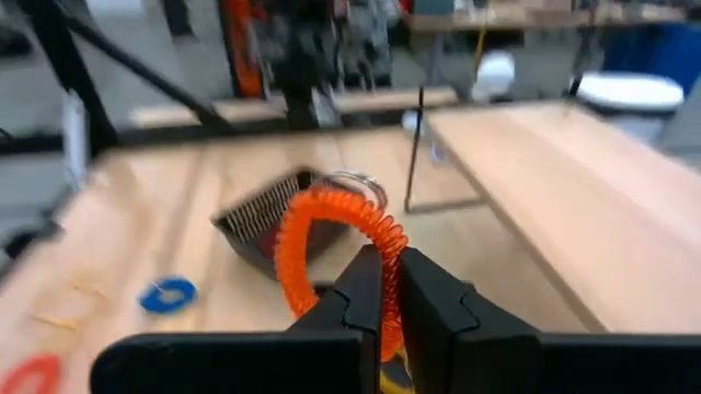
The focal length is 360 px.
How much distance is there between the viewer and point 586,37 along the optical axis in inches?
99.99

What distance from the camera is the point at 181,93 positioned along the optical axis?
620 millimetres

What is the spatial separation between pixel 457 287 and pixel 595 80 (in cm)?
195.8

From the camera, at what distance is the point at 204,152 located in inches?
25.07

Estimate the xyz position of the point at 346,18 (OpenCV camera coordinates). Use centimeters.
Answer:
(-0.8, -25.3, 49.1)

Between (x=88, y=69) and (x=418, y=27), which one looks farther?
(x=418, y=27)

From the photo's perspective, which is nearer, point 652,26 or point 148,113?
point 148,113

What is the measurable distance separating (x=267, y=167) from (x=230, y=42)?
7.103ft

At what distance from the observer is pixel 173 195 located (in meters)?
0.533

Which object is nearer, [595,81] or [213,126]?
[213,126]

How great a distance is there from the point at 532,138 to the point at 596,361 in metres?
0.359

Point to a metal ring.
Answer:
(357, 177)

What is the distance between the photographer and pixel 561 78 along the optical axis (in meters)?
2.889

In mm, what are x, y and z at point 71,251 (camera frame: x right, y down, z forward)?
(-351, 64, 438)

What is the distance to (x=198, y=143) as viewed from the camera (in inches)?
26.10

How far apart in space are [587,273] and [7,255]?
611 millimetres

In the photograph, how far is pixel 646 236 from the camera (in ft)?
0.765

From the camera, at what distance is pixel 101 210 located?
50.5 cm
